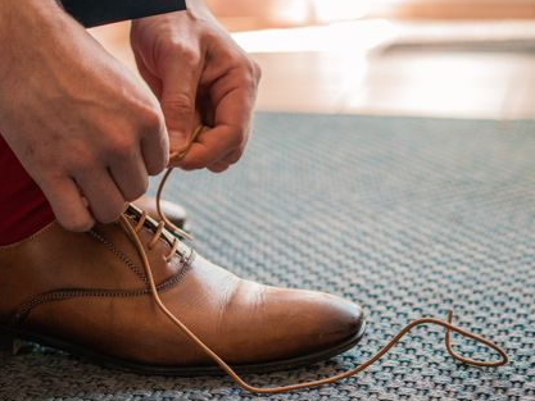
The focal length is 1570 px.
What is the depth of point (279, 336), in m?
1.009
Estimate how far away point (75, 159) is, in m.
0.891
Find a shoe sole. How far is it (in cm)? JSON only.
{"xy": [14, 338], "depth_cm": 105.6}
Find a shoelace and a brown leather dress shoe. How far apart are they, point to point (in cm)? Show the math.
Shoelace: pixel (220, 360), depth ≈ 99.8 cm
Brown leather dress shoe: pixel (117, 302), depth ≈ 102.1 cm
Difference across the image ≈ 7.4 cm
Depth difference = 102.1 - 99.8 = 2.3 cm
Straight-line distance = √(difference across the image² + depth difference²) = √(7.4² + 2.3²) = 7.7 cm
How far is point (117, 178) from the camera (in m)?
0.911
